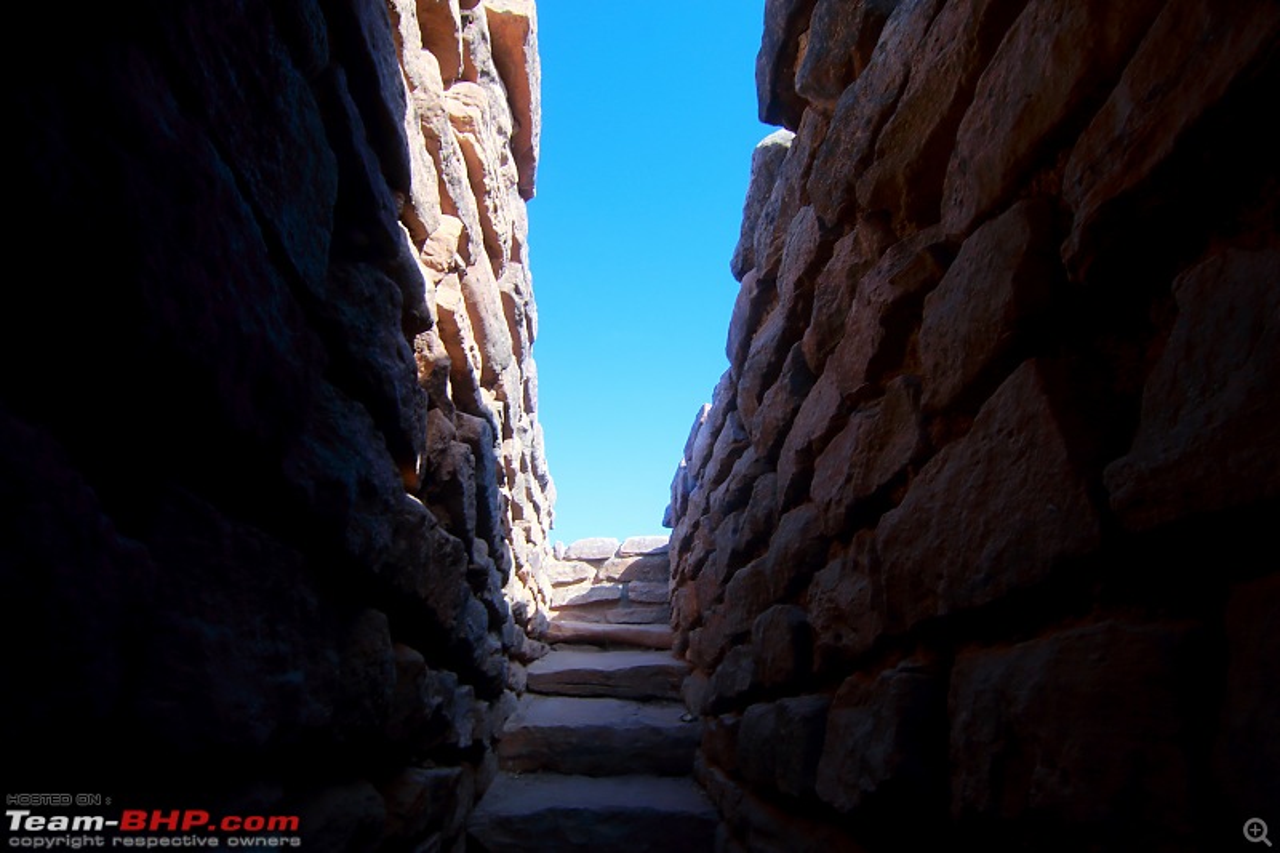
* **the stone step located at column 597, row 736 observed depth (m):** 3.248
* **farther object (the reddish brown rock located at column 989, row 509 | pixel column 1266, row 717):** reddish brown rock located at column 989, row 509
* **camera-to-pixel column 119, row 96 distance (m):** 1.067
* **pixel column 1207, row 556 depth from viewpoint (m):** 1.100
* **estimated depth of pixel column 1071, row 554 (m):** 1.236
* **the reddish brown rock located at column 989, row 509 ↔ the stone step located at column 597, row 736 distance (m):** 2.267
